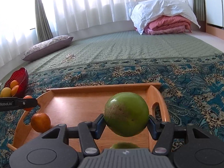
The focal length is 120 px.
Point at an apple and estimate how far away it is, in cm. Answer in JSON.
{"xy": [126, 113], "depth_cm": 10.9}
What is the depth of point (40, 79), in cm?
50.6
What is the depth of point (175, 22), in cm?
101.9
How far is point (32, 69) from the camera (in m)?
0.73
